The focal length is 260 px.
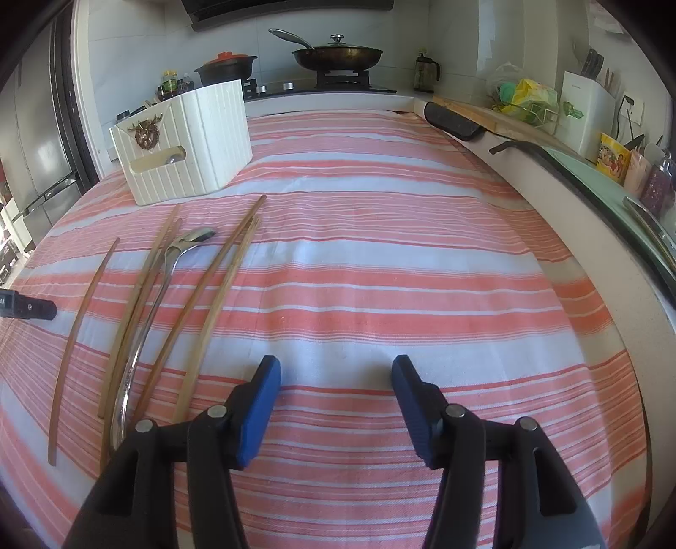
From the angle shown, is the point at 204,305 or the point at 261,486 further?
the point at 204,305

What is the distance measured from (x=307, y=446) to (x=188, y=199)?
0.277 meters

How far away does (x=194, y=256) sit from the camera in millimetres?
182

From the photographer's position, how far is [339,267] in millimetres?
164

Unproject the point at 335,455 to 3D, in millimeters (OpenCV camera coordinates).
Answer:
(1, 68, 93)

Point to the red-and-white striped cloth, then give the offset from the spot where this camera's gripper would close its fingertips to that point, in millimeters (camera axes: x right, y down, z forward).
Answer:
[402, 275], offset (42, -47, 30)

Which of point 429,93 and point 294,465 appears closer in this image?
point 294,465

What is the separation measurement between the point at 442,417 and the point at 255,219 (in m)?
0.195

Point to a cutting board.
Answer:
(499, 118)

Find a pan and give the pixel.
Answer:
(338, 55)

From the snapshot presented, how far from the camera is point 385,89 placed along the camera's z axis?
604 mm

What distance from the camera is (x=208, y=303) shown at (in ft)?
0.493

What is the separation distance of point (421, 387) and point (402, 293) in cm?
7.1

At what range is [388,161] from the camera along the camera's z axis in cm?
28.6

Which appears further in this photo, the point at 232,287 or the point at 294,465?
the point at 232,287

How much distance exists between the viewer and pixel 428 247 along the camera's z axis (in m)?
0.177

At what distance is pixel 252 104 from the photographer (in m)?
0.540

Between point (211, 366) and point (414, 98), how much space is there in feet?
2.432

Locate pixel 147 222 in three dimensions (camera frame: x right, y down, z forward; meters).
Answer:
(-0.208, -0.077, 0.227)

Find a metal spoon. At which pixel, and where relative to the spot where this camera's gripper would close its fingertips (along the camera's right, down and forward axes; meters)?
(148,320), offset (-0.125, -0.017, 0.011)

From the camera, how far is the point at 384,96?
533 millimetres
